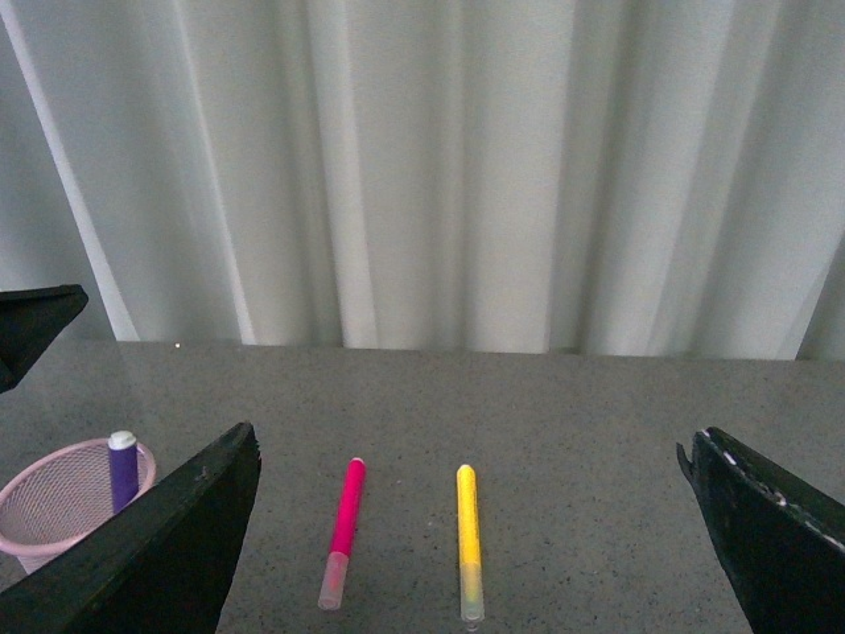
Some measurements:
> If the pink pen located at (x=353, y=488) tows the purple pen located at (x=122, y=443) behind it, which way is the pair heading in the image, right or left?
right
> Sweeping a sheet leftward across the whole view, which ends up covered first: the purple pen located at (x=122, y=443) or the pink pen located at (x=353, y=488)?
the pink pen
